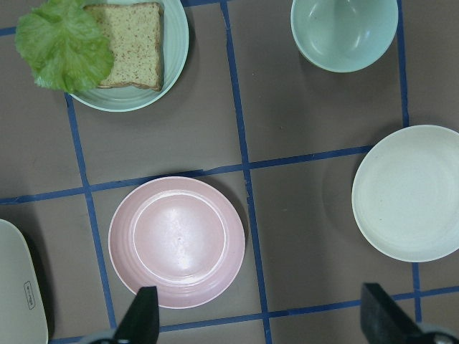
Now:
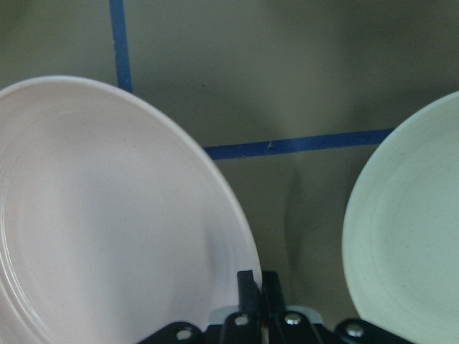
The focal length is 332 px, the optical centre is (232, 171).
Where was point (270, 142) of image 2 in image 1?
[313, 154]
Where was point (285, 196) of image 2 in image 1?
[321, 179]
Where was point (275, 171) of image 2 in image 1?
[316, 168]
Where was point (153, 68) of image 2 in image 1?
[255, 121]
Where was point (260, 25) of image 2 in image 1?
[307, 98]
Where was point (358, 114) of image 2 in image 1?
[355, 138]
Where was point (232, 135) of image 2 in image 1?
[295, 151]
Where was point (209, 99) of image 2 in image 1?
[283, 135]
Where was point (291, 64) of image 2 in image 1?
[322, 116]
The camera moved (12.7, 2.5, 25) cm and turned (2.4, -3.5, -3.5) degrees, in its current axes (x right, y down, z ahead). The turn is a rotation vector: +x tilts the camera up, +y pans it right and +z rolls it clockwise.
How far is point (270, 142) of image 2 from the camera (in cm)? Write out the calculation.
Match in image 1: (313, 154)
Lens distortion: small
Corrected for the turn = (313, 154) rotated by (-2.4, 3.5, 3.5) degrees = (335, 173)
Shift in x = 335 - 270 = 65 px
Pixels from centre = 335 - 232 = 103 px
Depth = (focal length · move right - pixels from centre · move ahead) / shift = (332 · 12.7 - 103 · 25) / 65 = (4216.4 - 2575) / 65 = 1641.4 / 65 = 25.3 cm
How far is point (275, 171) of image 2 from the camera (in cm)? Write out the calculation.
Match in image 1: (316, 168)
Lens distortion: small
Corrected for the turn = (316, 168) rotated by (-2.4, 3.5, 3.5) degrees = (338, 188)
Shift in x = 338 - 275 = 63 px
Pixels from centre = 338 - 232 = 106 px
Depth = (focal length · move right - pixels from centre · move ahead) / shift = (332 · 12.7 - 106 · 25) / 63 = (4216.4 - 2650) / 63 = 1566.4 / 63 = 24.9 cm
